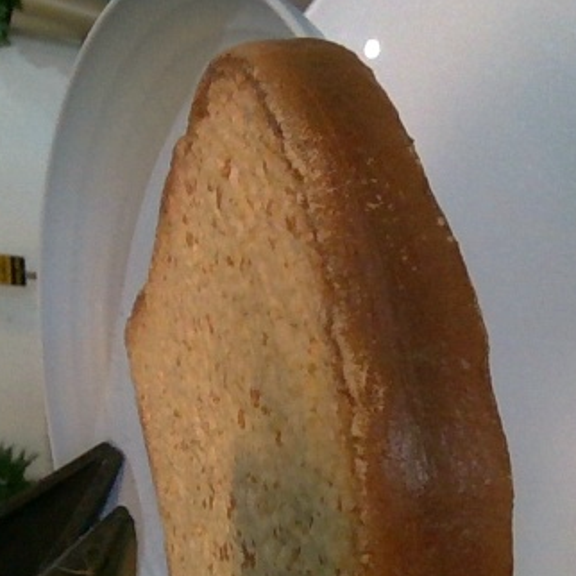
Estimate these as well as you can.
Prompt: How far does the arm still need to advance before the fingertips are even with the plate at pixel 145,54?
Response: That'd be 147 millimetres.

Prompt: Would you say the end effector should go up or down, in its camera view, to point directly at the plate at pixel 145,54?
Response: It's up.

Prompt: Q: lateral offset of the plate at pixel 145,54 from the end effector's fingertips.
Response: Looks like 51 millimetres left.

